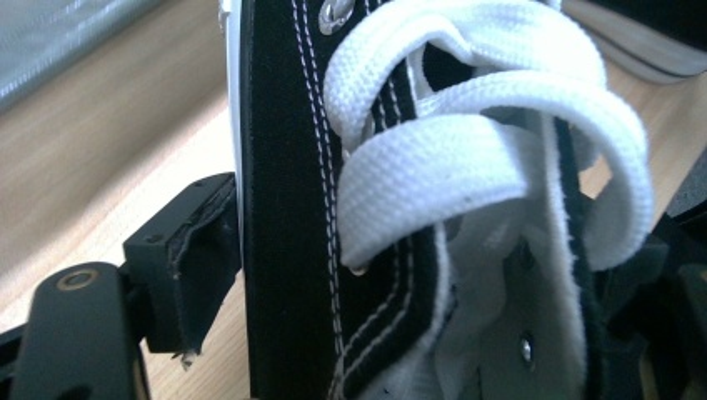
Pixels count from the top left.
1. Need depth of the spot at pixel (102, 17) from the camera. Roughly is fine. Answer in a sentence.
The camera sees the spot at pixel (102, 17) at a depth of 0.18 metres.
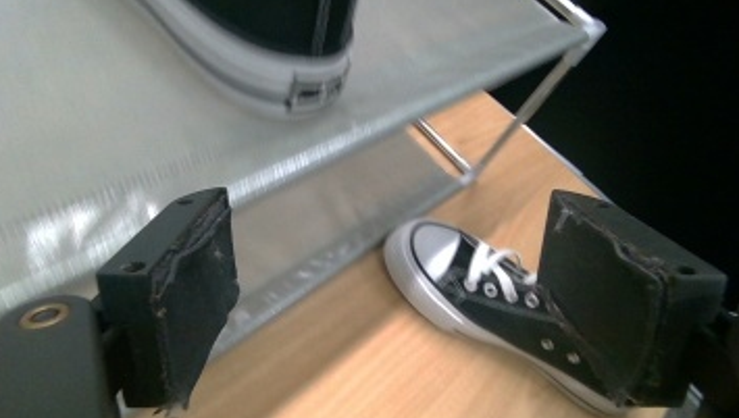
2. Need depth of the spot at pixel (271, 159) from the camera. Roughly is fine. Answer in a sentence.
The camera sees the spot at pixel (271, 159) at a depth of 0.19 metres.
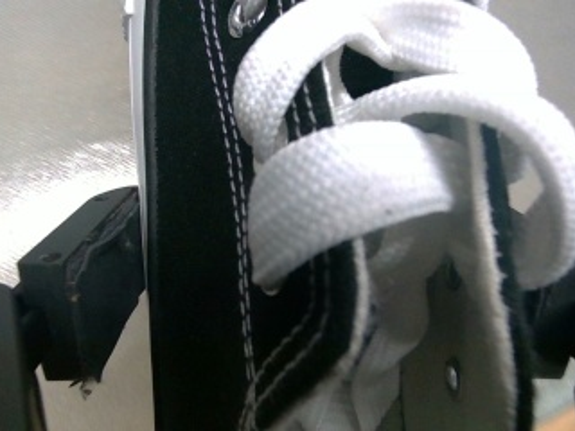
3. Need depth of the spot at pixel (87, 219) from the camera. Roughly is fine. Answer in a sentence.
The camera sees the spot at pixel (87, 219) at a depth of 0.08 metres.
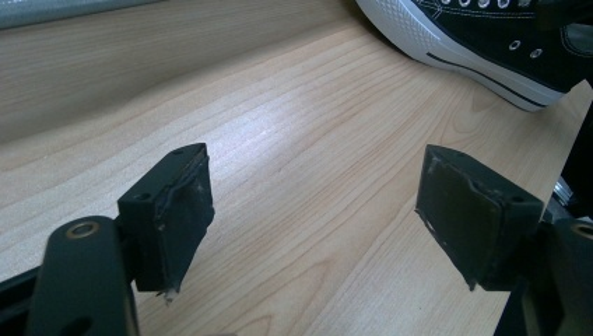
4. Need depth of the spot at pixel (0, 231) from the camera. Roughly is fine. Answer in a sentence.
The camera sees the spot at pixel (0, 231) at a depth of 0.11 metres.
